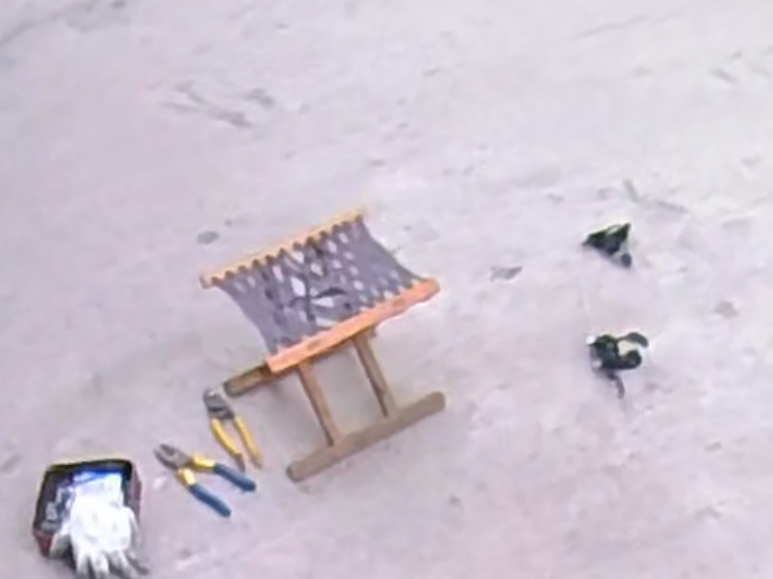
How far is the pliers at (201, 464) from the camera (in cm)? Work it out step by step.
Opposite edges: (154, 448), (256, 490)
Real size across the line of sight ≈ 18.1 cm
Apparent size = √((256 − 154)² + (490 − 448)²) = 110 px
Focal length ≈ 1180 px
Depth = focal length × real size / apparent size = 1180 × 18.1 / 110 = 194.2 cm
